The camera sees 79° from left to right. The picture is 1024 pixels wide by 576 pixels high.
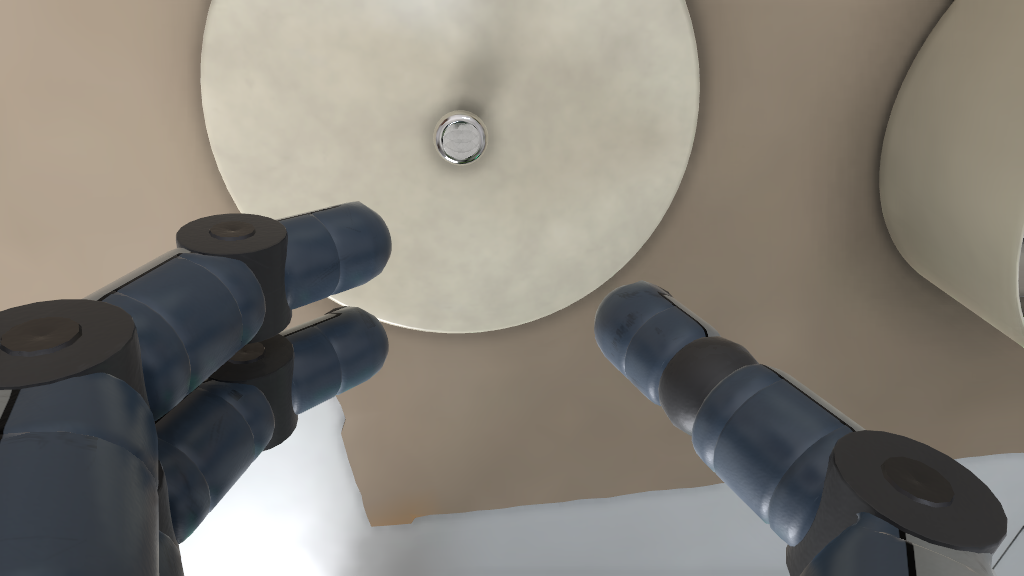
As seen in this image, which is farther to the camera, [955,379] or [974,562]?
[955,379]

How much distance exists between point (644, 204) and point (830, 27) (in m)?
0.106

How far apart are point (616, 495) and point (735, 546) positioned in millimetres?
110

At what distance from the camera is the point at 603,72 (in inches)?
9.71

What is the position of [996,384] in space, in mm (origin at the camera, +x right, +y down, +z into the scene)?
(290, 58, 373)

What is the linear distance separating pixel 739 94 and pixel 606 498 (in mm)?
253

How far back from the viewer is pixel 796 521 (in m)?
0.085

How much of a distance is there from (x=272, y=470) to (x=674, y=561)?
27.4 centimetres

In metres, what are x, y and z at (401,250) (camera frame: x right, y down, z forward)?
(-0.049, -0.017, 0.276)

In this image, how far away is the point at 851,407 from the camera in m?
0.371

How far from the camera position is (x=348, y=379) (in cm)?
12.0

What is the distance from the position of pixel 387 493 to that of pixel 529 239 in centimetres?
18.9

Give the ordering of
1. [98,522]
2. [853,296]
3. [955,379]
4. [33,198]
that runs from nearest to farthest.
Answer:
[98,522]
[33,198]
[853,296]
[955,379]

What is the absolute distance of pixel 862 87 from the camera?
27.7 cm

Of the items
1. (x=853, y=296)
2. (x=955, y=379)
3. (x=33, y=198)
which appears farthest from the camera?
(x=955, y=379)

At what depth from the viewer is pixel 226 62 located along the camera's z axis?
233 mm

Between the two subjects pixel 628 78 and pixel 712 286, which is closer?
pixel 628 78

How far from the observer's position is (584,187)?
0.269 meters

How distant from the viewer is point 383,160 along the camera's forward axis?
0.255 m

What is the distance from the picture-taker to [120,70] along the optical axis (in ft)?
0.807

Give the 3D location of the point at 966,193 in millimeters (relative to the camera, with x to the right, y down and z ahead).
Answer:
(177, -37, 243)

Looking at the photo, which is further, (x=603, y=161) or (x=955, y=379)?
(x=955, y=379)

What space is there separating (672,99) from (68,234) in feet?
0.881
